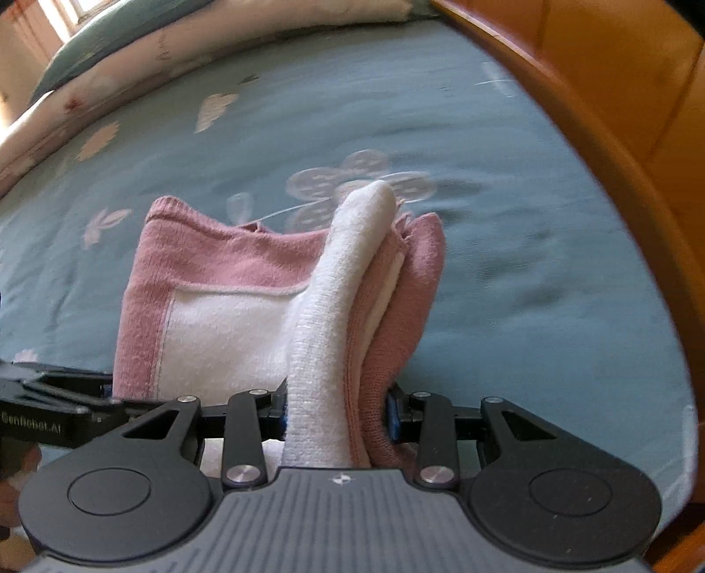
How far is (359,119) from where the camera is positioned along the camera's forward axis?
39.9 cm

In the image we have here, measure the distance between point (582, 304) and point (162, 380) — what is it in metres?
0.333

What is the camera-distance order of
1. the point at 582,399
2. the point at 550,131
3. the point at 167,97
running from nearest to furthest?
the point at 582,399
the point at 550,131
the point at 167,97

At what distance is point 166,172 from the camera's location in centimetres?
42.8

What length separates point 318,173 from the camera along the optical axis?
1.195 feet

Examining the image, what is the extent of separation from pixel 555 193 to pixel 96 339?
0.571 meters

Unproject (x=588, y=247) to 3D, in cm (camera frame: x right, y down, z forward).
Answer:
(25.7, -5.9, 27.0)

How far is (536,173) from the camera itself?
318 millimetres

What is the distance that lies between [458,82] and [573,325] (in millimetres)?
410

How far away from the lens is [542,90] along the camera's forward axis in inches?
13.18

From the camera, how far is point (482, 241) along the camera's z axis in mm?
292

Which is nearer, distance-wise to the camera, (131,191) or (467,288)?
(467,288)

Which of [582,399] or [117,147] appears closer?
[582,399]

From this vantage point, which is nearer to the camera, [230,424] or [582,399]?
[230,424]

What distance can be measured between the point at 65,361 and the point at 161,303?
12.62 inches

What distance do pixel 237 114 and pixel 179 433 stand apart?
0.539 meters

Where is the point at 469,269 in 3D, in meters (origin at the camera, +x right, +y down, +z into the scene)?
(0.115, -0.031, 0.282)

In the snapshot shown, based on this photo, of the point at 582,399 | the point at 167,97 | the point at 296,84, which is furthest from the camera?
the point at 167,97

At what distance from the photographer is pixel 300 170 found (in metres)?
0.372

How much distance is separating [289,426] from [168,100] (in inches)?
30.88

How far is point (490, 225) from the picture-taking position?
29.8cm

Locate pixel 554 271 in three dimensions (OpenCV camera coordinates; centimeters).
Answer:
(20.2, -3.1, 26.6)

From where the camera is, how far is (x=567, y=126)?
0.319 metres
